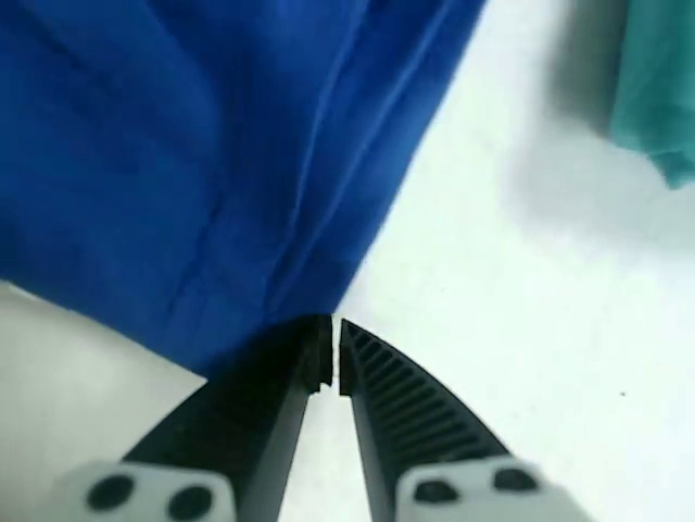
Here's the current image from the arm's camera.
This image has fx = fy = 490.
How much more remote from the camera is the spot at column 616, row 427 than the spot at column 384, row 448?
2.3 inches.

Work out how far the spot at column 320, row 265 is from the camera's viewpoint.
5.1 inches.

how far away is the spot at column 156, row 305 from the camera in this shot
4.9 inches.

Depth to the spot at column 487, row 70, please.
5.0 inches.

